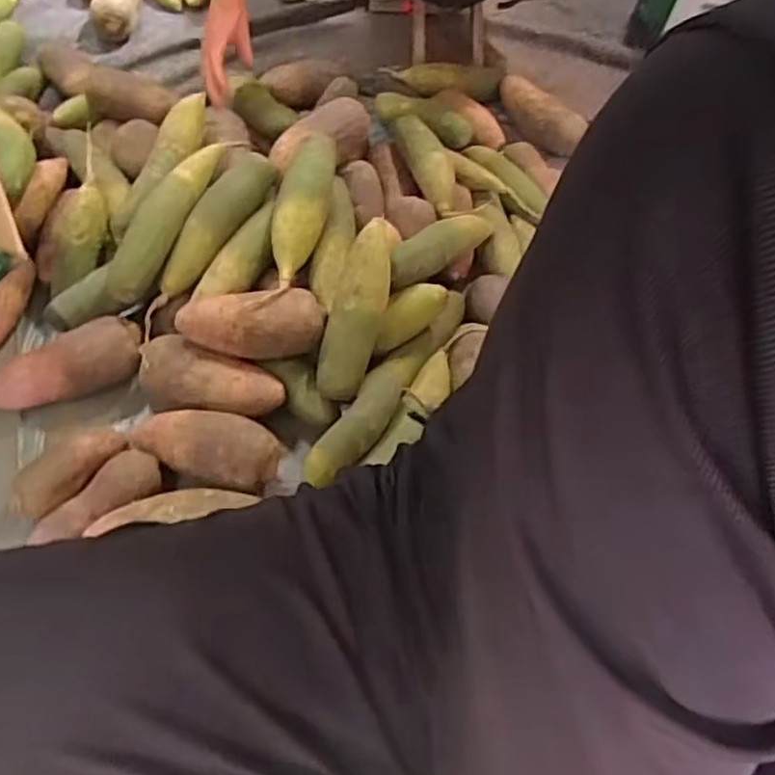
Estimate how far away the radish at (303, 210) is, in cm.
85.3
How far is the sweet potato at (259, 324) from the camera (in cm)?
80.3
